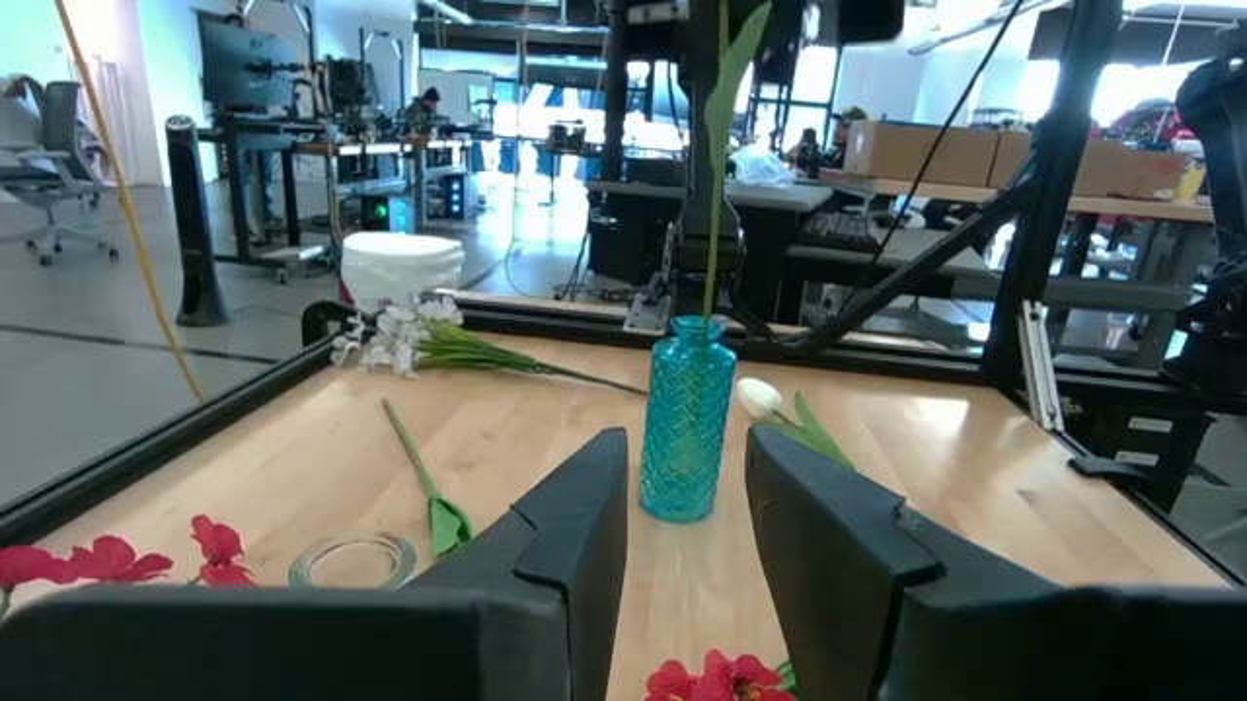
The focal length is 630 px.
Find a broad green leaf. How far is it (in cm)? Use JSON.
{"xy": [449, 518], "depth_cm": 37.9}
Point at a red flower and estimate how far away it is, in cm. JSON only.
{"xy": [106, 563], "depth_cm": 24.1}
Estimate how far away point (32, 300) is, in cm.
316.3
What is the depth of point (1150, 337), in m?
2.755
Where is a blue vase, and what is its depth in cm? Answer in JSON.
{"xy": [694, 363], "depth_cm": 39.1}
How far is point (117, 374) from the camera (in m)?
2.477
